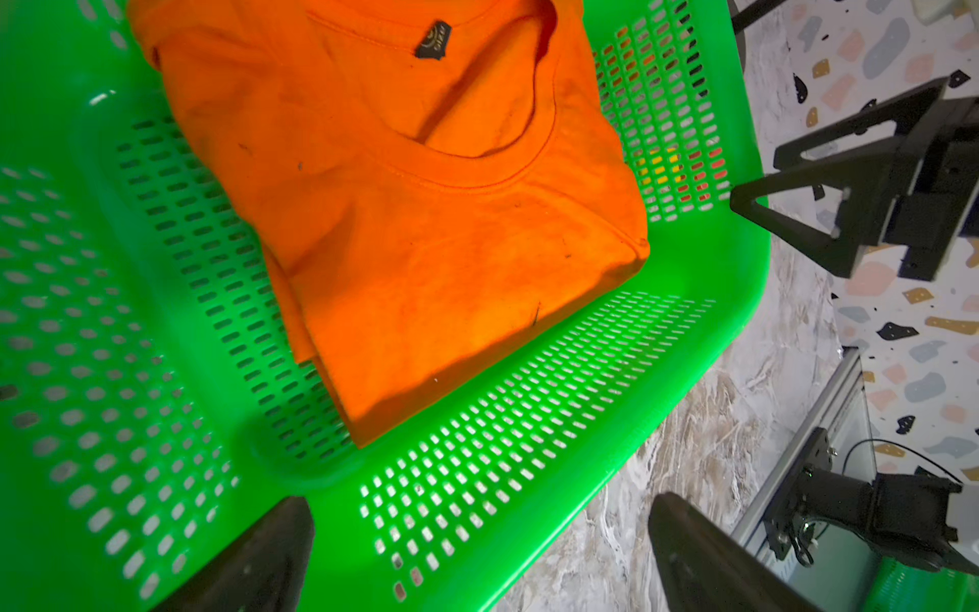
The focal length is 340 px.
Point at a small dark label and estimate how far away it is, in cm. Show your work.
Pixel: (434, 39)
Opposite edges: (425, 58), (449, 25)
Apparent span = sqrt((449 - 425)**2 + (58 - 25)**2) = 41 px
True span ~ 2.2 cm
Depth = focal length * true span / apparent span = 340 * 2.2 / 41 = 18.2 cm
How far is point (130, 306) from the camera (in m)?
0.14
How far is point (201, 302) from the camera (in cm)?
15.4
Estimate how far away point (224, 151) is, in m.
0.13
